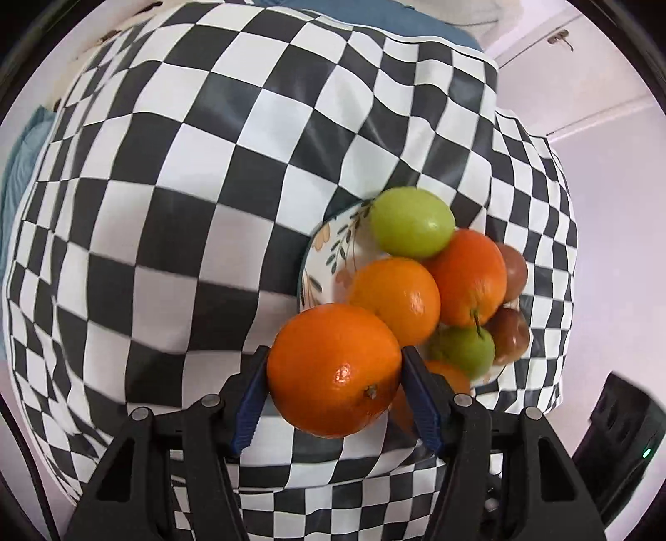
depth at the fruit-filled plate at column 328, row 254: 172 millimeters
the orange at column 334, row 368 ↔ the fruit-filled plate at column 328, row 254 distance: 96 millimeters
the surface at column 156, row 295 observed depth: 114 millimeters
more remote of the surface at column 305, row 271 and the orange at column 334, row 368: the surface at column 305, row 271
